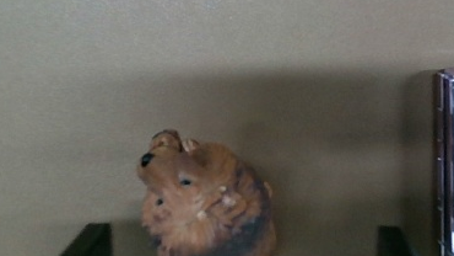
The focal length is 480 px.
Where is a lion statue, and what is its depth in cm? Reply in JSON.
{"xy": [209, 219], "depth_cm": 12.1}
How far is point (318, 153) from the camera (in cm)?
18.8
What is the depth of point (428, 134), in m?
0.190
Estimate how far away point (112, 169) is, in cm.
18.4
